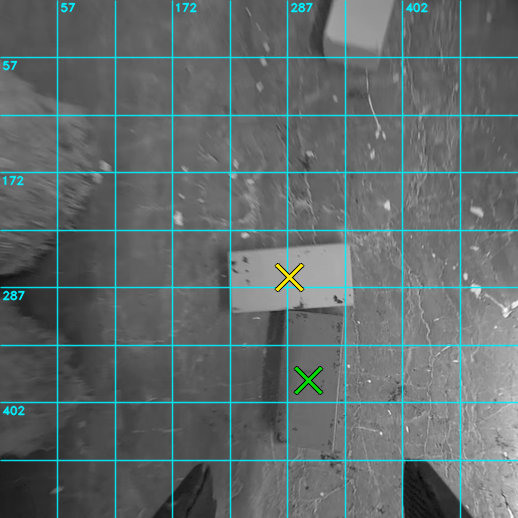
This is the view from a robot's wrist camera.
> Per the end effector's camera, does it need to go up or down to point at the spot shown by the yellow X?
up
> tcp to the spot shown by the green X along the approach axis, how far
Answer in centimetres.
6.5 centimetres
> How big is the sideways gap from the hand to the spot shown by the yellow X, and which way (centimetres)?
left: 1.0 centimetres
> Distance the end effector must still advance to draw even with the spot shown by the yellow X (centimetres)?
8.8 centimetres
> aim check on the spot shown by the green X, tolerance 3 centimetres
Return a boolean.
true
